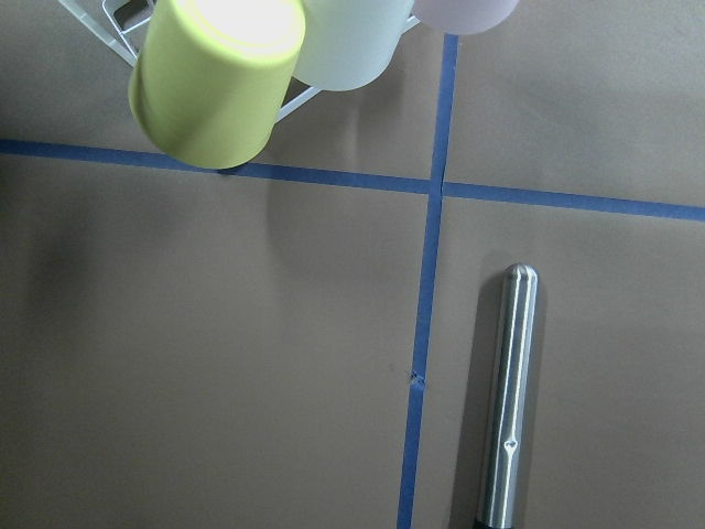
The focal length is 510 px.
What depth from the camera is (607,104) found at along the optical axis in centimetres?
35.5

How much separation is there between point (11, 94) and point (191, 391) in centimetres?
24.0

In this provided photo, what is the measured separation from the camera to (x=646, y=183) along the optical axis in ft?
1.164

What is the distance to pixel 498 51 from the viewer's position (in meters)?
0.354

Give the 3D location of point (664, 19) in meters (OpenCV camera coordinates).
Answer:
(0.217, -0.173, 0.354)

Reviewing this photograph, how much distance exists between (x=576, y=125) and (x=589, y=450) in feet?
0.741

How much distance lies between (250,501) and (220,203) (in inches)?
8.17

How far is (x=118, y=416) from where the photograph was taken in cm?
35.3

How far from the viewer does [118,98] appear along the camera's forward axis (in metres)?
0.353

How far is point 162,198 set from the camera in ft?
1.159

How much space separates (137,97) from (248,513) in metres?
0.276

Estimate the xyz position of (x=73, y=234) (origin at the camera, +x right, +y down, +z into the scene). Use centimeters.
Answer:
(-19.3, -2.3, 35.3)

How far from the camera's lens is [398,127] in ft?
1.161

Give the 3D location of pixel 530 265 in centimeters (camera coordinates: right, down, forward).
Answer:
(12.2, -0.2, 35.4)

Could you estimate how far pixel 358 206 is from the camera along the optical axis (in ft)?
1.161

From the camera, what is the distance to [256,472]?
35.4 centimetres

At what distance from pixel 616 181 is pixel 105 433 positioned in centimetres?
39.4

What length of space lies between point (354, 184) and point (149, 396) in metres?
0.203
